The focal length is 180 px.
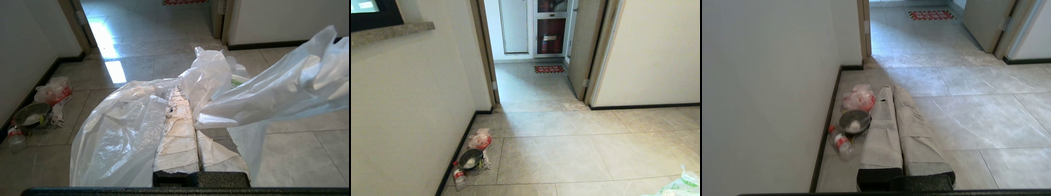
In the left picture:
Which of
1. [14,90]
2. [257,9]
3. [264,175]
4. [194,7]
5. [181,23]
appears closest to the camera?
[264,175]

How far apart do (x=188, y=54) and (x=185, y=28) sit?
48.5cm

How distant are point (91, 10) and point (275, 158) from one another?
2601 mm

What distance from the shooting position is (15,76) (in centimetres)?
103.2

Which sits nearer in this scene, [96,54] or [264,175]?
[264,175]

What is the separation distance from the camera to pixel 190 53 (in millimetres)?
1403

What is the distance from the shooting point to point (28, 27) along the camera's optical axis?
1136 mm

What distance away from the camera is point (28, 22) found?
44.80 inches

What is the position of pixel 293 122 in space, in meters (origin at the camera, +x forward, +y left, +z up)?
(0.877, -0.599, -0.120)

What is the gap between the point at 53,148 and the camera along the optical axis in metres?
0.87

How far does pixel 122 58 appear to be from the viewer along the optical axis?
141.8 cm

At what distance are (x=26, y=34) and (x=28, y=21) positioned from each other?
91 millimetres

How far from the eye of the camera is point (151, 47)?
4.947ft

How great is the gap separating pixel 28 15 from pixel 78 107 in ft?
2.30

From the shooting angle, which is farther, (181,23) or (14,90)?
(181,23)

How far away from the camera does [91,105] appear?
42.02 inches

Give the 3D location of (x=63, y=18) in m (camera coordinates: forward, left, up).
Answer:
(1.244, 0.784, 0.572)

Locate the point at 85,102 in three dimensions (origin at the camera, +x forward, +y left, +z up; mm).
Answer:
(1087, 545, -20)

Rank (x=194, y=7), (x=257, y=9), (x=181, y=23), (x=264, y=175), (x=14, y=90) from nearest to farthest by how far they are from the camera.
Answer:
1. (x=264, y=175)
2. (x=14, y=90)
3. (x=257, y=9)
4. (x=181, y=23)
5. (x=194, y=7)

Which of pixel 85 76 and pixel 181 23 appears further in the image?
pixel 181 23

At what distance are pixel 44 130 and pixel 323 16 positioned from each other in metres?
1.94

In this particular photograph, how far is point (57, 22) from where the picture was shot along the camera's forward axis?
1236 mm

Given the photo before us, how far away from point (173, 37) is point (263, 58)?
78.9 centimetres
